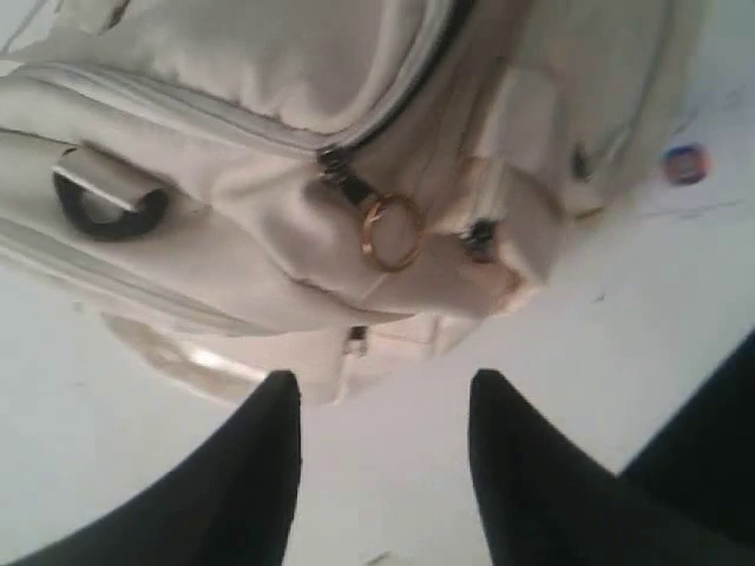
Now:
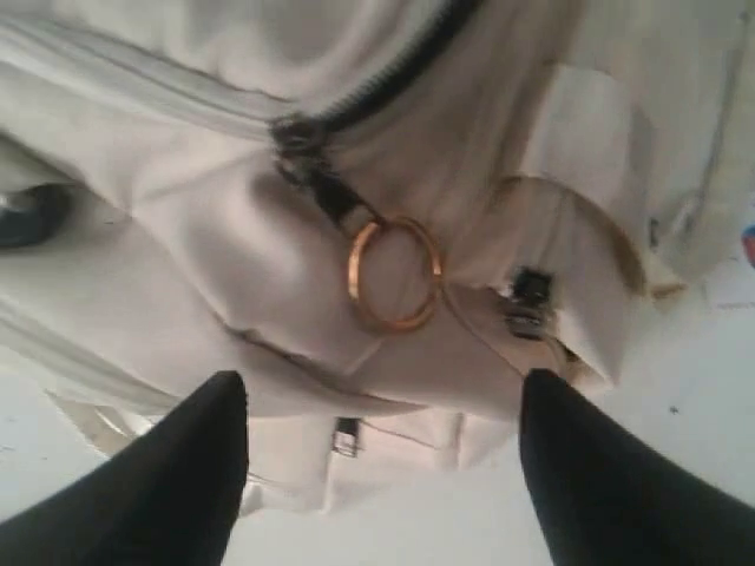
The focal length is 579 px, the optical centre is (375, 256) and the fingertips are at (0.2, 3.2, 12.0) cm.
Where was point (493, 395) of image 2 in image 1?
[460, 301]
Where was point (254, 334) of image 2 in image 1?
[308, 281]
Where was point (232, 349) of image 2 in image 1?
[294, 291]
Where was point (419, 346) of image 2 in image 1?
[409, 275]
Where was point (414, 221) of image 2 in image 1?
[405, 196]
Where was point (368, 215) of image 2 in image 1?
[375, 197]
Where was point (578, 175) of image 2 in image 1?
[515, 153]
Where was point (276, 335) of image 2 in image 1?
[321, 280]
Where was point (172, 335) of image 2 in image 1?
[255, 284]
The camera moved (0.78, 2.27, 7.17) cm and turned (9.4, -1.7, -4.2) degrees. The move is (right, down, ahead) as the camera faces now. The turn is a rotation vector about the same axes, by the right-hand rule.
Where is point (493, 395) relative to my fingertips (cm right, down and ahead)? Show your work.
Same point in image 1: (460, 301)
Lens distortion: small, but the shift is too small to rely on once the turn is undone
Estimated depth ~ 17.6 cm
Right of the camera = (x - centre x) * depth / focal length = (493 - 375) * 17.6 / 579 = 3.6 cm
Down from the camera = (y - centre y) * depth / focal length = (395 - 256) * 17.6 / 579 = 4.2 cm
Offset = (right, down, depth) - fingertips = (3.6, 4.2, 17.6) - (0.2, 3.2, 12.0) = (3.4, 1.0, 5.6) cm
Is that point where the fingertips would close? no
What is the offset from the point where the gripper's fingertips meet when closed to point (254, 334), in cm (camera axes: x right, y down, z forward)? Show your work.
Same point in image 1: (308, 281)
Lens distortion: small
With the camera's turn undone = (308, 281) rotated by (-9.4, 1.7, 4.2) degrees = (319, 373)
Disparity in x = 319 - 254 = 65 px
Pixels from centre = 319 - 375 = -56 px
Depth = (focal length * move right - pixels from centre * move ahead) / disparity = (579 * 0.78 - (-56) * 7.17) / 65 = (451.62 - (-401.52)) / 65 = 853.14 / 65 = 13.1 cm
Right of the camera = (x - centre x) * depth / focal length = (254 - 375) * 13.1 / 579 = -2.7 cm
Down from the camera = (y - centre y) * depth / focal length = (334 - 256) * 13.1 / 579 = 1.8 cm
Offset = (right, down, depth) - fingertips = (-2.7, 1.8, 13.1) - (0.2, 3.2, 12.0) = (-2.9, -1.4, 1.1) cm
Is that point where the fingertips would close? no
